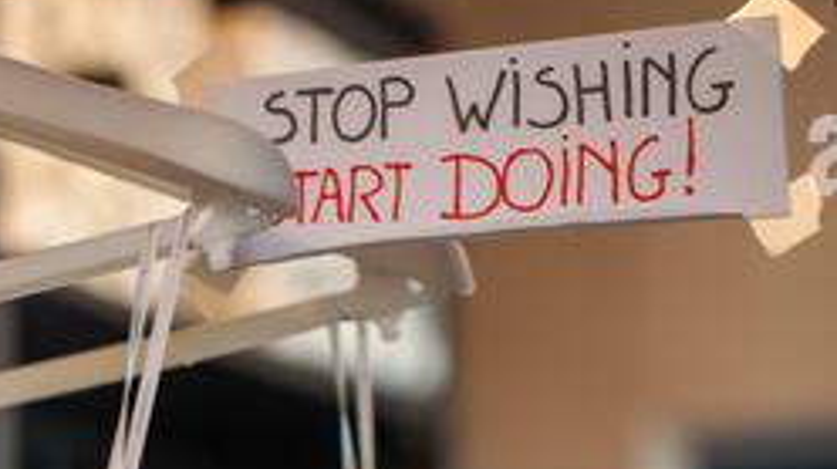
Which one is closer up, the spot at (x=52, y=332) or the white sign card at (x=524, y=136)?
The white sign card at (x=524, y=136)
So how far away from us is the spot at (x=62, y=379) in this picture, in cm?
Roughly 146.9 centimeters
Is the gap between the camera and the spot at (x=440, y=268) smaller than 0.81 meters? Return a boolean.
False
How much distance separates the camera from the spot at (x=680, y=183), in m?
Roughly 1.329 meters
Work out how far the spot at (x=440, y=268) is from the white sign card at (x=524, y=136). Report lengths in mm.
Roughly 118 millimeters
